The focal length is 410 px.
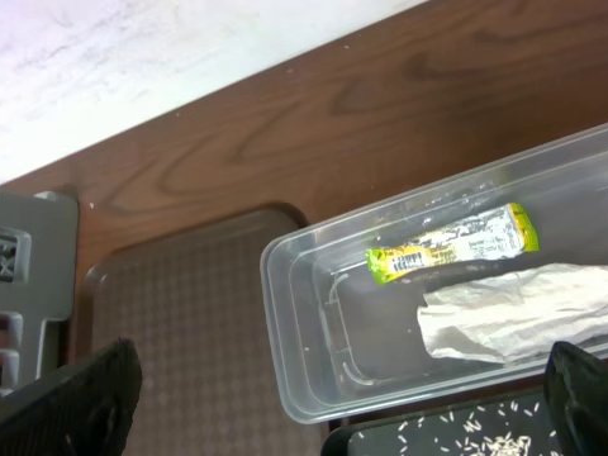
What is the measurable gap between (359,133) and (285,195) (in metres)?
0.103

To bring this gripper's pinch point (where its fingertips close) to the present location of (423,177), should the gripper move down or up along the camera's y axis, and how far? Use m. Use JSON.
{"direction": "up", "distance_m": 0.083}

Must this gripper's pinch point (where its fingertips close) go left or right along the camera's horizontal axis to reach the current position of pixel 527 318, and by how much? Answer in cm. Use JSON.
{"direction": "right", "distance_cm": 16.3}

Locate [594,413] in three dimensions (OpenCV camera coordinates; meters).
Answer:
(0.056, 0.036, 0.074)

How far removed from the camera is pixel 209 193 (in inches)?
19.44

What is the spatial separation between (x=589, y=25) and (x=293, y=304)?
1.245ft

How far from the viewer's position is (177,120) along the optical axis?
54.9 cm

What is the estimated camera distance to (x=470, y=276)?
34.2 centimetres

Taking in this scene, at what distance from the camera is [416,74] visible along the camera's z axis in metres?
0.427

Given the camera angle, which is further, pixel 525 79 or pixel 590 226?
pixel 525 79

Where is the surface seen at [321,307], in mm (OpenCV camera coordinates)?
(17, 75, 390)

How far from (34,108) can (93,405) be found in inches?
21.89

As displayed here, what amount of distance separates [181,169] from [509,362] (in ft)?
1.369

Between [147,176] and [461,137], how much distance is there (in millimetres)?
386

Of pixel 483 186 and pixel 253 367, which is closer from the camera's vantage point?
pixel 483 186

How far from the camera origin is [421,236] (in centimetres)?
33.8

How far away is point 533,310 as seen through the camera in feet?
0.980

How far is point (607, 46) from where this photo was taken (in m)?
0.355

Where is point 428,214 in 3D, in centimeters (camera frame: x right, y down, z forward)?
(10.2, -1.1, 32.9)

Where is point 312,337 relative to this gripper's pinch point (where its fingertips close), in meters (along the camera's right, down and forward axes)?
(0.000, 0.063, 0.272)

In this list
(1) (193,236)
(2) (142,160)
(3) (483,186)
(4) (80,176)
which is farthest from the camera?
(4) (80,176)

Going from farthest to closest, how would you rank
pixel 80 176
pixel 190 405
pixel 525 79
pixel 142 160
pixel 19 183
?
pixel 19 183 > pixel 80 176 > pixel 142 160 > pixel 190 405 > pixel 525 79

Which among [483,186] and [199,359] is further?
[199,359]

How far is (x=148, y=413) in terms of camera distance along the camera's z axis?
1.454ft

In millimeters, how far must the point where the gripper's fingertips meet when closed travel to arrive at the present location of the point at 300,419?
197

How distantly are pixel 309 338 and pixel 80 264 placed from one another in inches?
14.36

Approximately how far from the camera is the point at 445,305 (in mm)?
327
